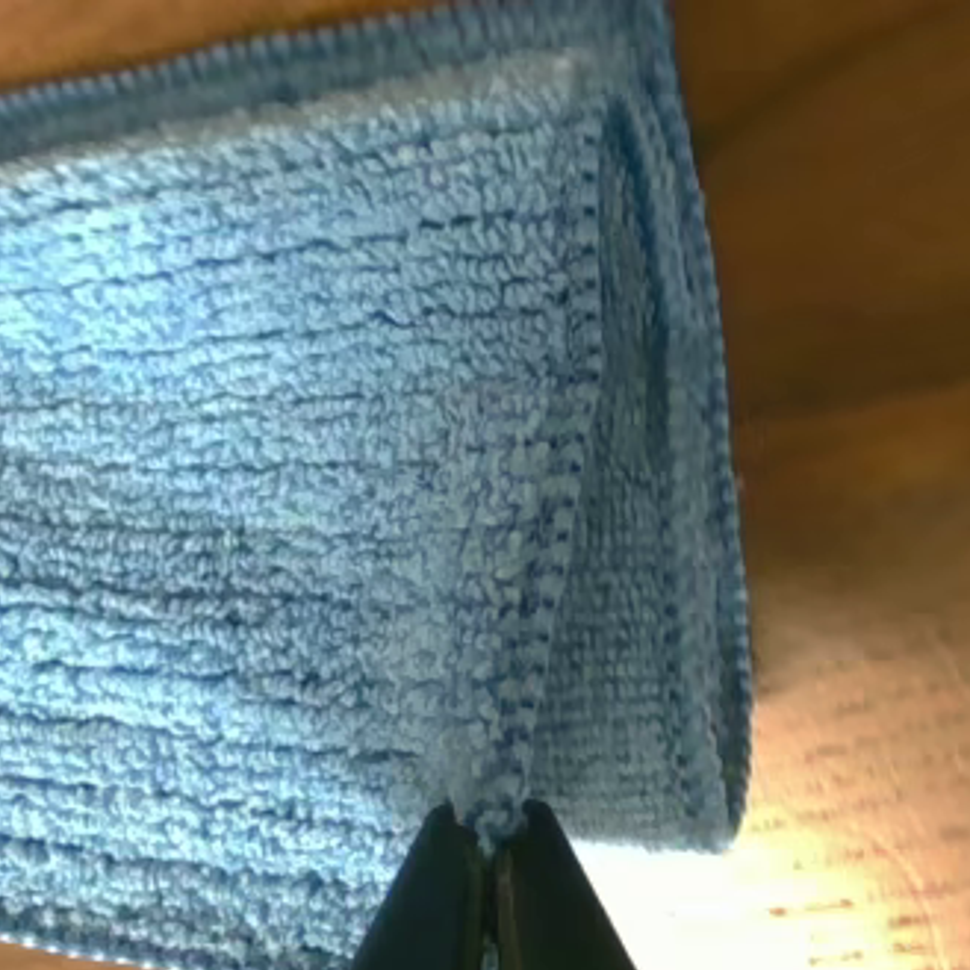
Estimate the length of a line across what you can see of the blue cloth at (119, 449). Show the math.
Real span ≈ 13.3 cm
Endpoints: (85, 83), (167, 964)
Apparent span = √((167 − 85)² + (964 − 83)²) = 885 px
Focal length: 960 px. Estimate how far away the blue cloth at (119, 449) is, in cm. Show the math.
Distance = focal length × real span / apparent span = 960 × 13.3 / 885 = 14.4 cm
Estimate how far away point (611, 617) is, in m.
0.120
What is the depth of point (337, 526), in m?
0.129
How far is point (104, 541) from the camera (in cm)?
14.0
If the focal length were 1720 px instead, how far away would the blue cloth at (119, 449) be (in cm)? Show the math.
Distance = focal length × real span / apparent span = 1720 × 13.3 / 885 = 25.8 cm
